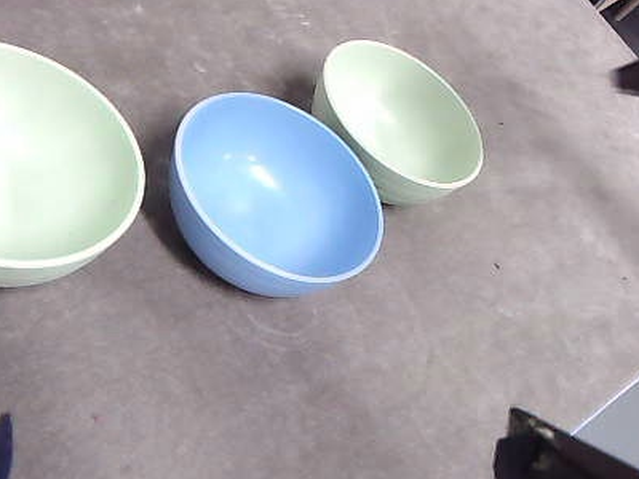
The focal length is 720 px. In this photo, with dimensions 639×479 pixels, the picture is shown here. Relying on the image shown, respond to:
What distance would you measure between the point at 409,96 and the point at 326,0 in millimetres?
153

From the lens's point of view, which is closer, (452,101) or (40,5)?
(40,5)

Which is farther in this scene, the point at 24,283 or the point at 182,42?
the point at 182,42

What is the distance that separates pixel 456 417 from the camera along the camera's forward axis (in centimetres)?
46.9

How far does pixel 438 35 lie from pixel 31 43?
42.5 centimetres

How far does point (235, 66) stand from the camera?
562mm

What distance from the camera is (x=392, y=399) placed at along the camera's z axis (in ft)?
1.48

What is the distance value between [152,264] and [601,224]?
46.1 cm

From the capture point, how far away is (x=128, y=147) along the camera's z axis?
0.38 meters

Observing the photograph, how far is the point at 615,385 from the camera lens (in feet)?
1.89

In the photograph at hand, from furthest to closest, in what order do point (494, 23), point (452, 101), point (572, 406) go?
point (494, 23) → point (452, 101) → point (572, 406)

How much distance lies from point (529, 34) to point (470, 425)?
546 millimetres

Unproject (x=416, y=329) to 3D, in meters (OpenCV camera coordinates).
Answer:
(0.066, 0.062, 0.498)

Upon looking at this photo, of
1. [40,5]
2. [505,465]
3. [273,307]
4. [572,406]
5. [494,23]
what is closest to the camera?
[505,465]

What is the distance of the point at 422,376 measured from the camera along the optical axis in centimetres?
47.5

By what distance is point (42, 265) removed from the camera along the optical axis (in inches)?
12.21

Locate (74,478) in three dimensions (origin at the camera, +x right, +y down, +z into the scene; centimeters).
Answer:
(-11.3, 11.0, 32.1)

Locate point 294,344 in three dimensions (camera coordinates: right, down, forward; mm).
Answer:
(-15, 63, 435)

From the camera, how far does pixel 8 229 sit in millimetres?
370

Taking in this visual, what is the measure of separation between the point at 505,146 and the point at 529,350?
22.7 centimetres

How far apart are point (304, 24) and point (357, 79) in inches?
3.89

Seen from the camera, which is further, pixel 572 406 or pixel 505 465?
pixel 572 406

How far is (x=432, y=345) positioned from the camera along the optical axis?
49.6cm
